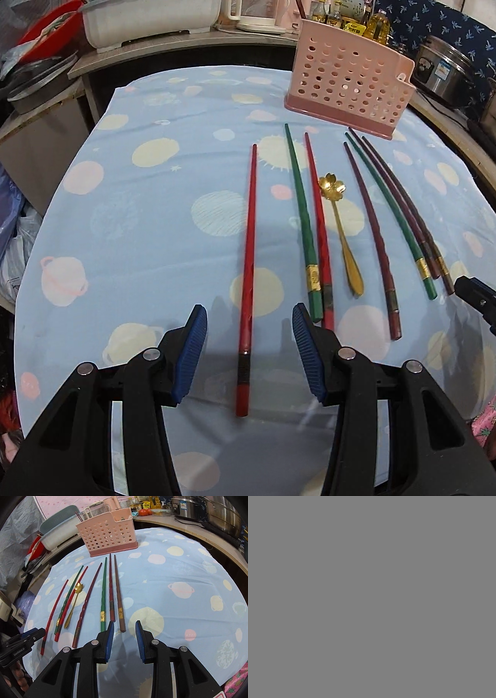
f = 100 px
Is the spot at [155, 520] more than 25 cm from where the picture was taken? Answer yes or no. yes
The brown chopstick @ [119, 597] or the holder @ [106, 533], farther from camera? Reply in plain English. I'd go with the holder.
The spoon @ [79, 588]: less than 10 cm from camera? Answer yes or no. no
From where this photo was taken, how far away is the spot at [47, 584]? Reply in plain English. It's about 32.3 cm away.
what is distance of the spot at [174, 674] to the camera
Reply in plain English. 8.0 cm.
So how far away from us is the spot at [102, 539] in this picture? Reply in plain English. It's roughly 26.5 cm from the lens.
